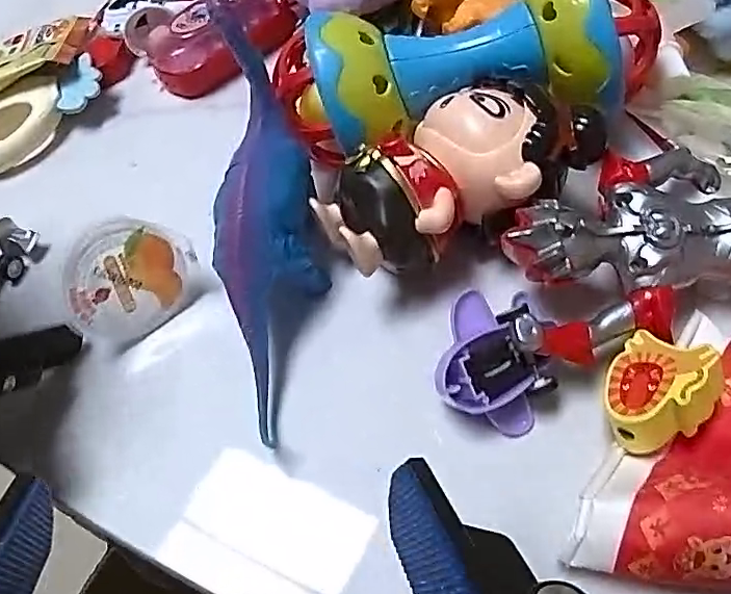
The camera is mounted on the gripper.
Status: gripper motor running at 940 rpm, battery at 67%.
Depth estimate for the doll located at (445, 160), please.
20.0 cm

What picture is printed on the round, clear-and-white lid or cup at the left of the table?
It has a picture of orange fruit with a green leaf.

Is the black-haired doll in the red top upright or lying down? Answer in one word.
Lying

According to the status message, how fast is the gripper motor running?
940 rpm

Is the spot located at (726, 497) out past 21 cm from the camera?
no

If I drew a straight line from the doll located at (445, 160) to the spot at (88, 171), how long would it be?
17.3 cm

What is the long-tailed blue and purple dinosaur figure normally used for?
Playing with as a toy

